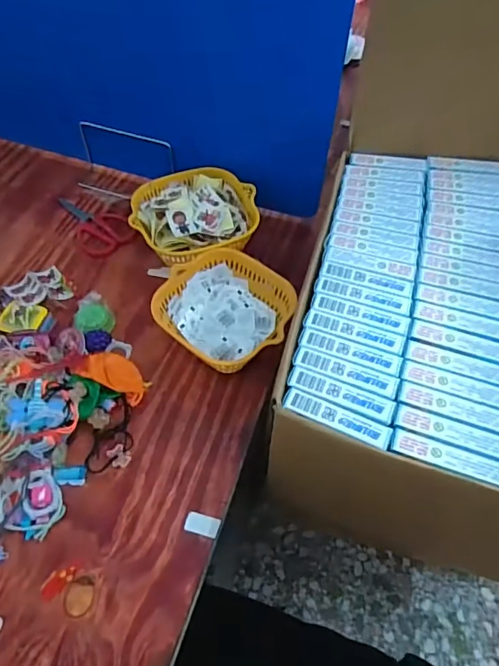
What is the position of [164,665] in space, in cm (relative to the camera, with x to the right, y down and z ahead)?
(-6.8, 26.8, 37.9)

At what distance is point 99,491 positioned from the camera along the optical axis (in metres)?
0.458

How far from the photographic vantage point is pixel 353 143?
564mm

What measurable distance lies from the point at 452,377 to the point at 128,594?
0.338 meters

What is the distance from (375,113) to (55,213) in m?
0.453

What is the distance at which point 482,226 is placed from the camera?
1.638ft

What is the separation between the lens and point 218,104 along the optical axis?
1.014 metres

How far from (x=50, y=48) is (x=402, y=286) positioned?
76.9 cm

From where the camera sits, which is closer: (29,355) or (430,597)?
(29,355)

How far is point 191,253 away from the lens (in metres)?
0.558

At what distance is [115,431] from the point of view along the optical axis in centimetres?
49.0

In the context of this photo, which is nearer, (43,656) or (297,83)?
(43,656)

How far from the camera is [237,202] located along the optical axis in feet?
2.081

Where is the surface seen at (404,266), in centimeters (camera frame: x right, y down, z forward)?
(15.6, -6.7, 47.3)

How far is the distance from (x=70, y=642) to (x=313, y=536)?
2.375ft

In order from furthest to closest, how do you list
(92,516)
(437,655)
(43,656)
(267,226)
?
(437,655) > (267,226) > (92,516) > (43,656)

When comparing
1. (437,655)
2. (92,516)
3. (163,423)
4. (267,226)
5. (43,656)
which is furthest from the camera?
(437,655)

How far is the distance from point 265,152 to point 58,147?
44.1 cm

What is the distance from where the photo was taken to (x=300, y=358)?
0.422 metres

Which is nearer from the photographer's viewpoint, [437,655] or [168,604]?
[168,604]

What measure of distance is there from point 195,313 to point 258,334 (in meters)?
0.083

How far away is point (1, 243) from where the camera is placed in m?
0.645

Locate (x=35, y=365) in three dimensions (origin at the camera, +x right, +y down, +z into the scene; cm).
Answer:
(-22.7, 3.5, 50.0)
